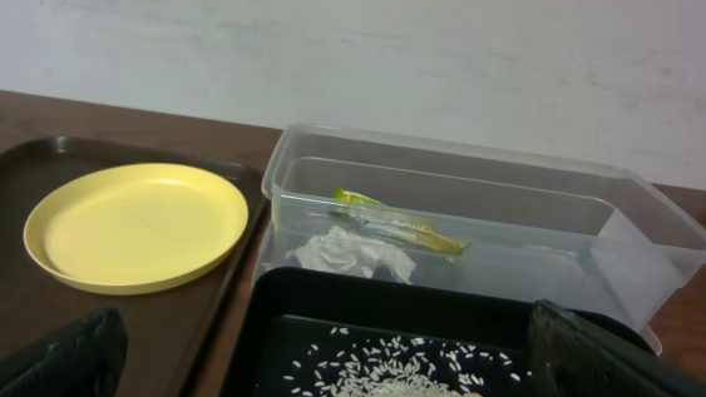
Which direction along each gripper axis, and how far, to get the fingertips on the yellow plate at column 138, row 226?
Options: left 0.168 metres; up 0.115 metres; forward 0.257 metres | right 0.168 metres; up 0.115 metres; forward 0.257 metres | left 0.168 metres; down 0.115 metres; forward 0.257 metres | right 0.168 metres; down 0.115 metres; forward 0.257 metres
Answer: left 0.168 metres; down 0.115 metres; forward 0.257 metres
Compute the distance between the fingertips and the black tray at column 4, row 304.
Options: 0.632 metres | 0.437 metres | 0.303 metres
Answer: 0.303 metres
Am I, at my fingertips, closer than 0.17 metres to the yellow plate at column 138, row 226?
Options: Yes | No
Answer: No
